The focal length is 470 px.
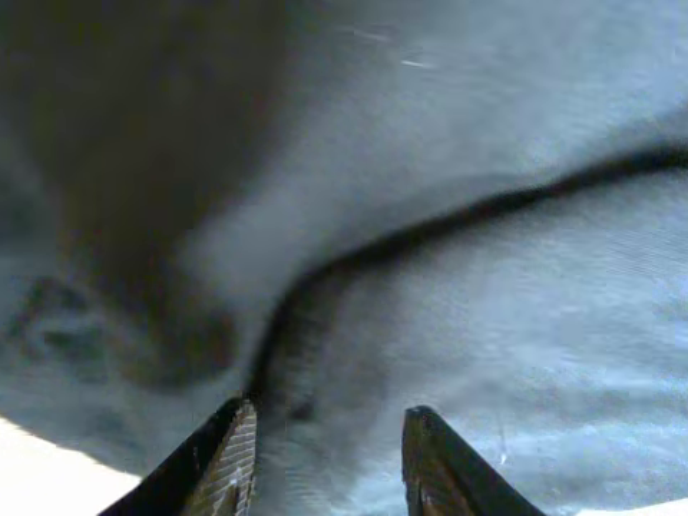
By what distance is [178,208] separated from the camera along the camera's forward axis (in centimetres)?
9.8

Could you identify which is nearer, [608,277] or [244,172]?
[244,172]

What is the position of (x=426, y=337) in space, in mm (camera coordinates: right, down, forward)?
(21, 21, 121)

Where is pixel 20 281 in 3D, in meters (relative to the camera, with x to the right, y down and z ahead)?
(-0.077, 0.006, 0.108)

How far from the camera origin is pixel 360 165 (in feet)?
0.310

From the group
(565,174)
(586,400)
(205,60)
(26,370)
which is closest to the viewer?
(205,60)

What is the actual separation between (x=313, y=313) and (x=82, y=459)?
89 millimetres

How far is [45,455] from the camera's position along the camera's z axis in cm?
13.5

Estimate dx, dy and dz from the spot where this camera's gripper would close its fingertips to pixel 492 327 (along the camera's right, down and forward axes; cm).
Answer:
(4.2, -1.6, 2.6)

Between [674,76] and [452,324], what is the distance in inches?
2.74

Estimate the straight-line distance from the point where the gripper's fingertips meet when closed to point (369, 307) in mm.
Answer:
31

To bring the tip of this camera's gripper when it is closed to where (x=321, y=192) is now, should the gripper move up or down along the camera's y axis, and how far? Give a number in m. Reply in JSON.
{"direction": "up", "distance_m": 0.048}

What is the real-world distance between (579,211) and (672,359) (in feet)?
0.210

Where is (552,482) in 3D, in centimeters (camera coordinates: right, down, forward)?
(7.8, 8.4, 17.4)

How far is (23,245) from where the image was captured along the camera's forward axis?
103 millimetres

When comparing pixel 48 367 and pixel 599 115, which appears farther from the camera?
pixel 48 367

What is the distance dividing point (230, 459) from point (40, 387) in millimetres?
79

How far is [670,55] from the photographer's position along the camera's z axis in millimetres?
88

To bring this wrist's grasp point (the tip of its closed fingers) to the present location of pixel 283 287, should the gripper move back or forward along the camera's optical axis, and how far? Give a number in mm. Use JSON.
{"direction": "forward", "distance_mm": 18}

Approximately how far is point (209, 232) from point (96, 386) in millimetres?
61

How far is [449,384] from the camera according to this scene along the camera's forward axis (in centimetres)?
13.2

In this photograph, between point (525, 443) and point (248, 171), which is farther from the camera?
point (525, 443)

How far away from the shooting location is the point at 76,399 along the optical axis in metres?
0.127

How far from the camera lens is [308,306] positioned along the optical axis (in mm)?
116

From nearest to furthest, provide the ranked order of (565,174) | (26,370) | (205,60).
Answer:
1. (205,60)
2. (565,174)
3. (26,370)

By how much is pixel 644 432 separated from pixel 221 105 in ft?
0.552

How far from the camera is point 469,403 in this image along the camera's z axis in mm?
139
